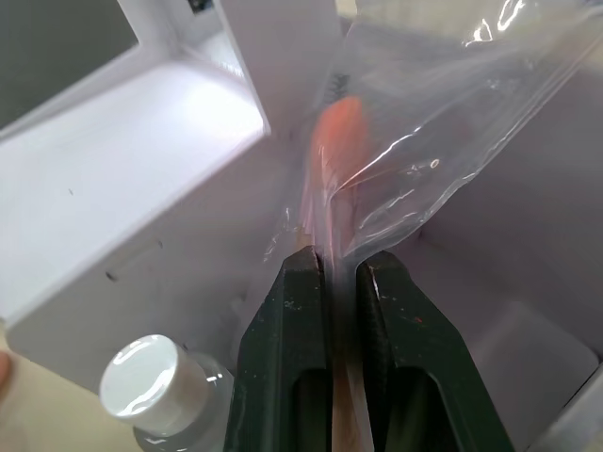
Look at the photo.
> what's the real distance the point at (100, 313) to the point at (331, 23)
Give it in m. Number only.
0.118
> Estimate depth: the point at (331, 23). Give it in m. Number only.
0.113
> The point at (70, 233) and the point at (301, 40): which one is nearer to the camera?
point at (301, 40)
